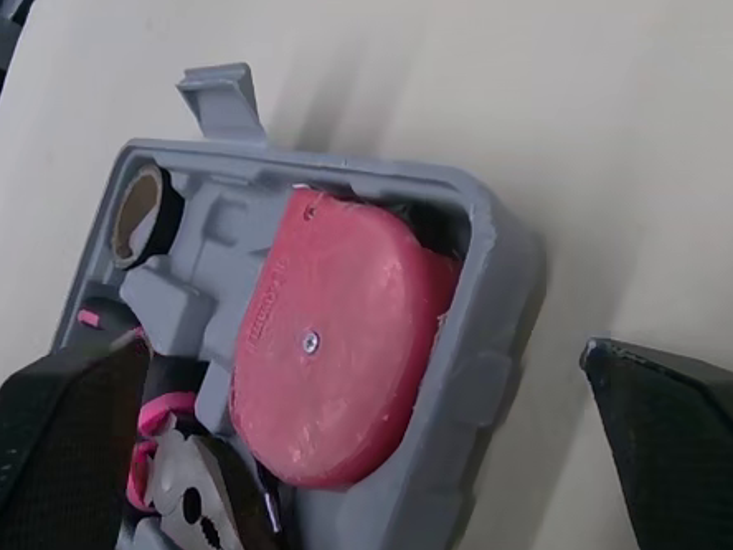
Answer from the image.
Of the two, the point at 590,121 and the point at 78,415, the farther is the point at 590,121.
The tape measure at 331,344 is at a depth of 0.127 m.
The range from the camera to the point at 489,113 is 0.136 m.
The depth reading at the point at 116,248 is 0.243 m.
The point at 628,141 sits 0.112 m from the camera.
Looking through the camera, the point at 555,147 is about 0.122 m away.
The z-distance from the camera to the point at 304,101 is 0.195 m.
